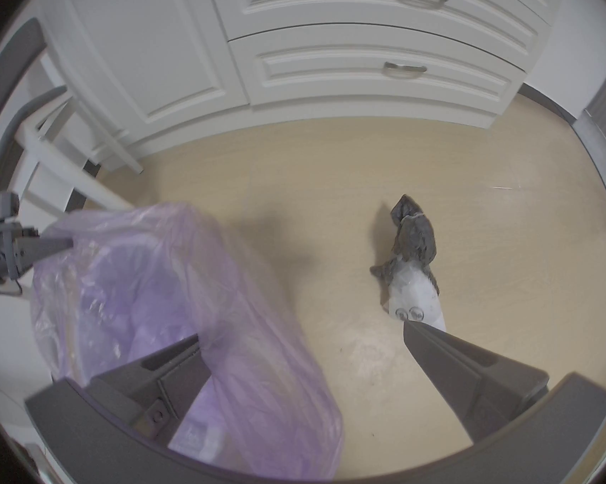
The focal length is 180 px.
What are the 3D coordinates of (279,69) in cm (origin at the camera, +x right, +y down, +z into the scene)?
(-6.2, -40.1, 32.7)

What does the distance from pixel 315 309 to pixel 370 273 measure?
0.396 feet

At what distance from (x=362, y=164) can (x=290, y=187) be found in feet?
0.596

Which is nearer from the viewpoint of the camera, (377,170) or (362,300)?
(362,300)

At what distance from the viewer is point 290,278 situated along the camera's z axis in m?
0.349

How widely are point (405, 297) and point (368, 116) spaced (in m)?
0.506

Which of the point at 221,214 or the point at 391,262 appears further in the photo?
the point at 221,214

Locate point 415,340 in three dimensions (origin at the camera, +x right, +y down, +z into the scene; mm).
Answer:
(56, 51, 78)

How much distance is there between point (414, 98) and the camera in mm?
370

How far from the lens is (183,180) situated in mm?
480

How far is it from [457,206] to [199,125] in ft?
2.507

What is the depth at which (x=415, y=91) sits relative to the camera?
0.345 m

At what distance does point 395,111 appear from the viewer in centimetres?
42.7

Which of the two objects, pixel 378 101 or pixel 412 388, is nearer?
pixel 412 388

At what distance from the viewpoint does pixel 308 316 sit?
322 mm

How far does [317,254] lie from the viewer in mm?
357

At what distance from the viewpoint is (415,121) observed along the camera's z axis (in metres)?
0.436

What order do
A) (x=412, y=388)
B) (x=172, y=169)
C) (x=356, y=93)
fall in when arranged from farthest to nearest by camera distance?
(x=172, y=169)
(x=356, y=93)
(x=412, y=388)

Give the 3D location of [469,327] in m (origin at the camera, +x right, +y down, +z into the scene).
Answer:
(0.325, 0.174, 0.263)

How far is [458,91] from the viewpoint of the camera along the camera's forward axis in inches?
11.95

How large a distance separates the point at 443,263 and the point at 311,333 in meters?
0.292

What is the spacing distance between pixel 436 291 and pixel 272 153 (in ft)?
1.579

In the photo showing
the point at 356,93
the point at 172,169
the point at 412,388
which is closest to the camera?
the point at 412,388
